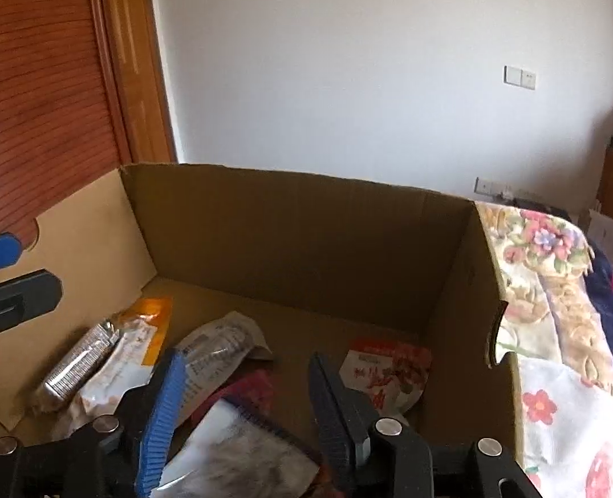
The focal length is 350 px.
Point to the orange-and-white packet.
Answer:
(136,346)

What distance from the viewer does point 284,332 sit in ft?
0.923

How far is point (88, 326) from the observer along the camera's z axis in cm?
25.4

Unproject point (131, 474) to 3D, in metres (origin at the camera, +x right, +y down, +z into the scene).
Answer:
(-0.035, 0.048, 0.056)

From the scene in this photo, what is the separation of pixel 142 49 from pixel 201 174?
73.16 inches

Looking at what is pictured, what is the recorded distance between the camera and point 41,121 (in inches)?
25.95

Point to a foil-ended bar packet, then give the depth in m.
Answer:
(84, 363), 0.201 m

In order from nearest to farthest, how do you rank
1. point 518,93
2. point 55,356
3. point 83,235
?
point 55,356
point 83,235
point 518,93

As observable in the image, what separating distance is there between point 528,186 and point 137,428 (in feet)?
6.512

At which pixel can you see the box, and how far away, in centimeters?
(301, 232), 26.7 centimeters

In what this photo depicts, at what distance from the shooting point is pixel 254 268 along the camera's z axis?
0.299m

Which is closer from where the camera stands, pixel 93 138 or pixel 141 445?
pixel 141 445

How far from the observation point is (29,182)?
66.0 centimetres

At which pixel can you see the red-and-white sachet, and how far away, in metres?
[386, 375], 0.233 metres

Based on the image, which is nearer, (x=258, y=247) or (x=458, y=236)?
(x=458, y=236)

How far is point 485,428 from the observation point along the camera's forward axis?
0.106 meters

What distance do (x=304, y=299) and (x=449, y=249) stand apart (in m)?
0.129

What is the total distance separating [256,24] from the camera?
5.097ft

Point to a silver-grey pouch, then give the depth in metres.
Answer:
(238, 483), 0.157 metres

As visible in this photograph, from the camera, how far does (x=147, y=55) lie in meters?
1.621

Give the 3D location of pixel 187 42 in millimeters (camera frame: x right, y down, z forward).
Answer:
(-630, -1204, 1687)

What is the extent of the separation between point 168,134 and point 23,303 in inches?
82.97
